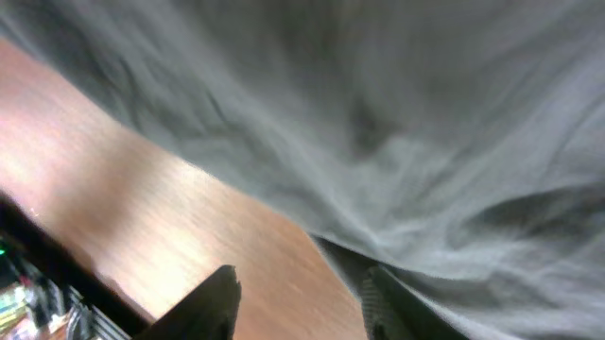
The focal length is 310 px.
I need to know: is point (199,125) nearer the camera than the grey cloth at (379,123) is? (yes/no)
No.
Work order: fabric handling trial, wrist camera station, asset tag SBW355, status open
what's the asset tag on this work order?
The asset tag is SBW355.
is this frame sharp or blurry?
It's blurry, with soft edges across most of the frame.
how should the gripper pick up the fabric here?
pinch a fold or edge gently
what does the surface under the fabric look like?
flat, brownish, wood-like surface
